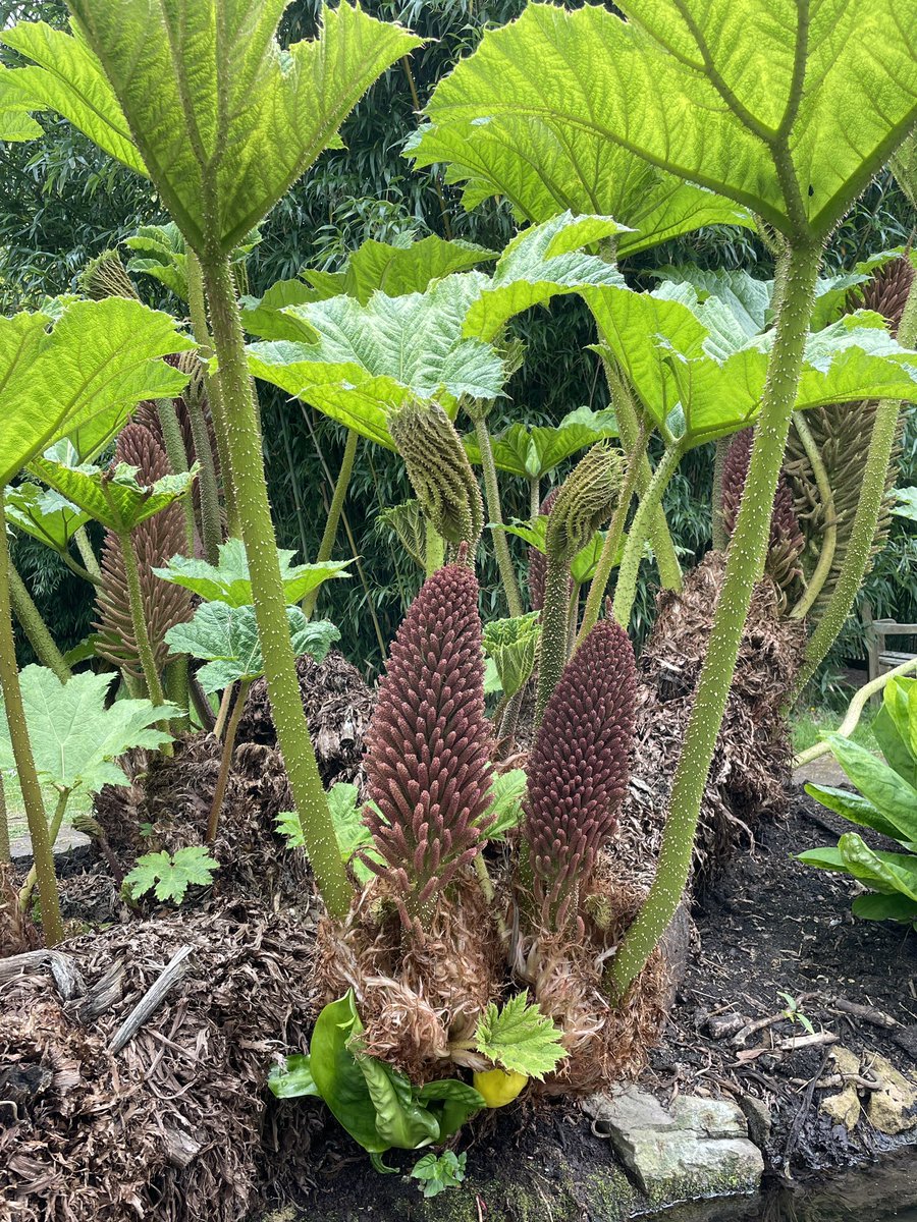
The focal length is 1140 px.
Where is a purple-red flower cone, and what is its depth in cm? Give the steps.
Position in the image: (430, 740)
Endpoints: (418, 902), (447, 564)
Span in pixels = √((447 - 418)² + (902 - 564)²) = 339 px
True span ≈ 35.0 cm
Distance = focal length × true span / span in pixels = 1140 × 35.0 / 339 = 117.7 cm
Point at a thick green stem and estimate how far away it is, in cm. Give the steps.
Position in the image: (723, 622)
Endpoints: (619, 995), (815, 250)
Span in pixels = √((815 - 619)² + (995 - 250)²) = 770 px
True span ≈ 81.2 cm
Distance = focal length × true span / span in pixels = 1140 × 81.2 / 770 = 120.2 cm
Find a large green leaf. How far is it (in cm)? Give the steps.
Position in the image: (564, 177)
Endpoints: (418, 133), (751, 224)
Span in pixels = √((751 - 418)² + (224 - 133)²) = 345 px
True span ≈ 55.5 cm
Distance = focal length × true span / span in pixels = 1140 × 55.5 / 345 = 183.4 cm
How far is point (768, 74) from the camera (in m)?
1.109
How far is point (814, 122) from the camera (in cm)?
111.6
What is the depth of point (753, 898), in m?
2.202
